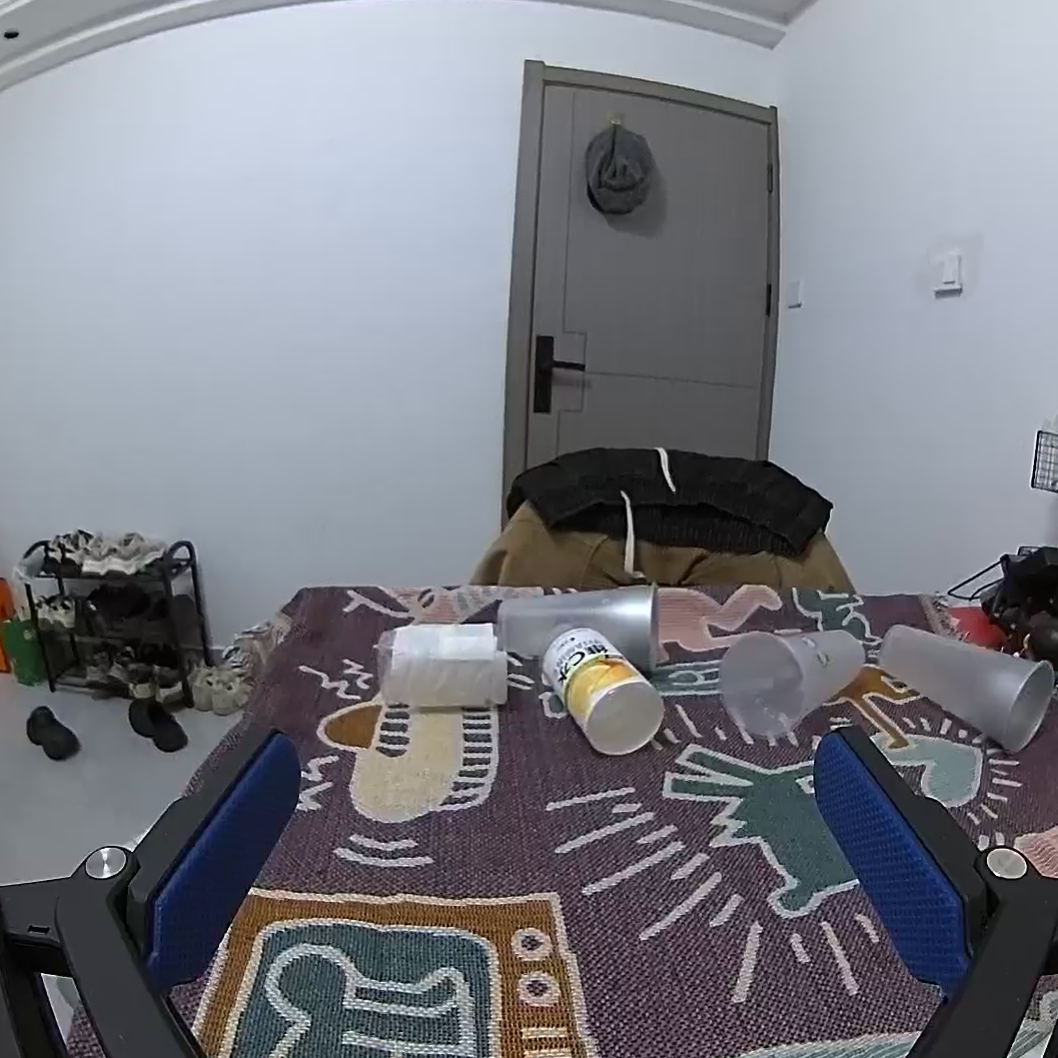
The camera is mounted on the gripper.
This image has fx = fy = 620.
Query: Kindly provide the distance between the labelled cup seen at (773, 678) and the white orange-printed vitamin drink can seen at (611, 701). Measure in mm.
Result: 136
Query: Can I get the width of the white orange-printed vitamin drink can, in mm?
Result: 58
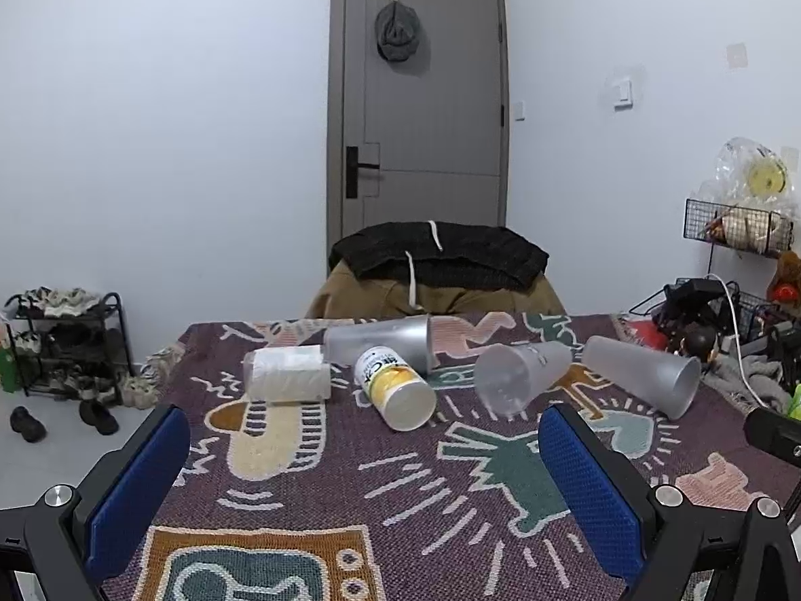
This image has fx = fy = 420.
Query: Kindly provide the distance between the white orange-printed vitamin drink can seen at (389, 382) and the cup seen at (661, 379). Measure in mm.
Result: 351
